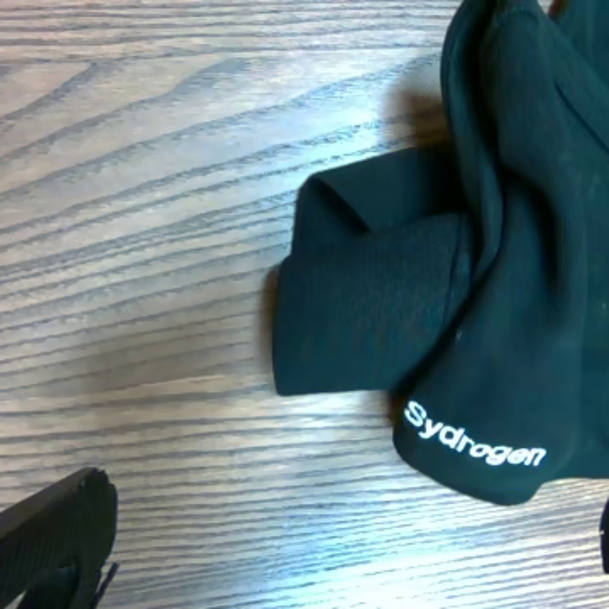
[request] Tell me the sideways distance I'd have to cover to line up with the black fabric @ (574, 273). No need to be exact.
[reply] 6cm right
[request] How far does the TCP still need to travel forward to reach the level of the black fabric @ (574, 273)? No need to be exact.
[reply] 7cm
